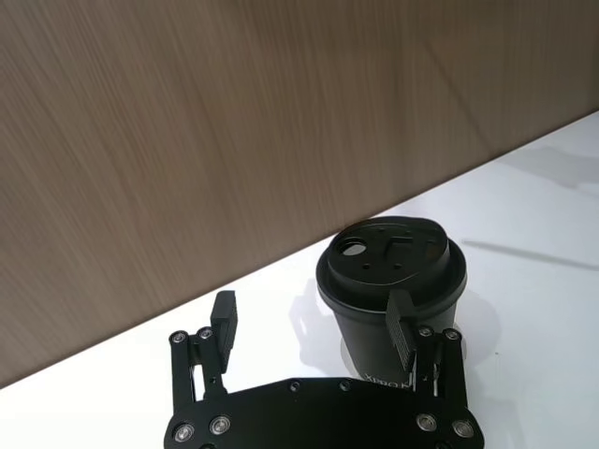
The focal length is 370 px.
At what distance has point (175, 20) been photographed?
283 millimetres

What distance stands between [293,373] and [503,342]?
161 mm

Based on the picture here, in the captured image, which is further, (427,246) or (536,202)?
(536,202)

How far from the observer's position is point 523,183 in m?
0.450

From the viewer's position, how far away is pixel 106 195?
1.016ft

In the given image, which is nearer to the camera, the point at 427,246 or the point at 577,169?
the point at 427,246

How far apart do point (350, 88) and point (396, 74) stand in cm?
5.9

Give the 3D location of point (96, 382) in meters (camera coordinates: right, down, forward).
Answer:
(-0.179, 0.135, 0.323)

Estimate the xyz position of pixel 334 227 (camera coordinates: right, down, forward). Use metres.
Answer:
(0.040, -0.001, 0.431)

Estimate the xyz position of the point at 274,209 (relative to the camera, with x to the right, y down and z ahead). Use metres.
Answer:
(-0.026, -0.021, 0.386)

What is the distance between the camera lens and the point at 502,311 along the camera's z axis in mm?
299

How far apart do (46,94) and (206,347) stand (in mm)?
243

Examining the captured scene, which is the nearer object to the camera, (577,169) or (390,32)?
(390,32)

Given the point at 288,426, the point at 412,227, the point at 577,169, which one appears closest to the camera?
the point at 288,426

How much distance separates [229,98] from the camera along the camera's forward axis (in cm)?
32.3

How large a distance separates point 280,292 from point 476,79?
0.345 metres

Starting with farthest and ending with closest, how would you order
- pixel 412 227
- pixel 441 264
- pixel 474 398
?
pixel 474 398, pixel 412 227, pixel 441 264

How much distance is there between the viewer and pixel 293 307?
13.88 inches

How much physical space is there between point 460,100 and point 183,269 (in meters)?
0.373

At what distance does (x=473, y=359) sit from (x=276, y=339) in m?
0.158

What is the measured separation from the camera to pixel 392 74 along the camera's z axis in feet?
1.272

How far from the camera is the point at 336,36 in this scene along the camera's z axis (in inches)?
13.60

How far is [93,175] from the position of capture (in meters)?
0.299
